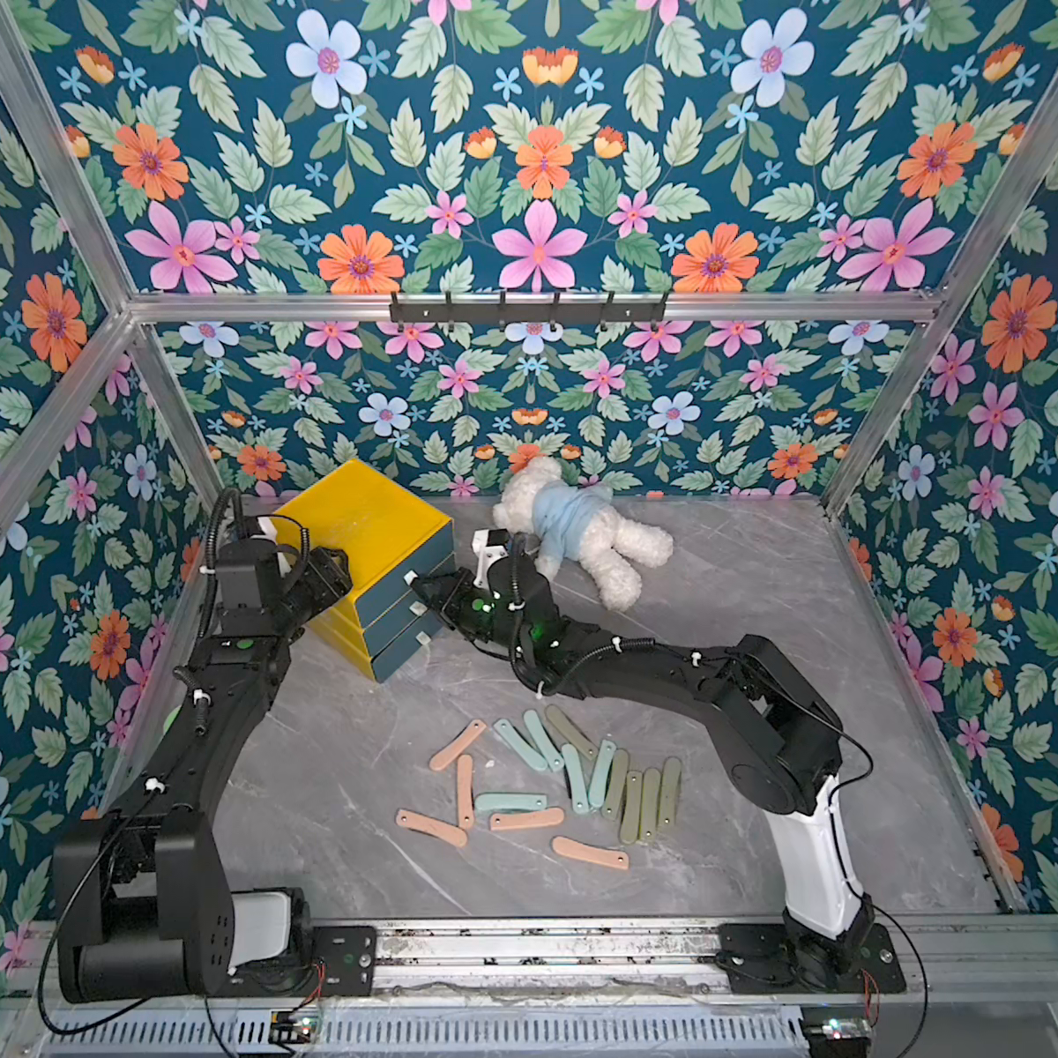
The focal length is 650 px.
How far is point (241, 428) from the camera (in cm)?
113.5
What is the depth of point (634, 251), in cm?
90.2
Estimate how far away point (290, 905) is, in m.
0.659
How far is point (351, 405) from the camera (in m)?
1.087
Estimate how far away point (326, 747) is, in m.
0.921
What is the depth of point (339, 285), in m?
0.932
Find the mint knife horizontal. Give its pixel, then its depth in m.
(485, 804), 0.863 m
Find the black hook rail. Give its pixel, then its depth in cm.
(449, 312), 93.6 cm
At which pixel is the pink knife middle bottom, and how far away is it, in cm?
(499, 822), 85.0 cm
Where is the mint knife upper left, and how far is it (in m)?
(515, 741), 0.921 m
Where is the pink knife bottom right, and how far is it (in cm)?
(614, 860), 82.5 cm
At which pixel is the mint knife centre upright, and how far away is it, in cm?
(579, 797), 87.0 cm
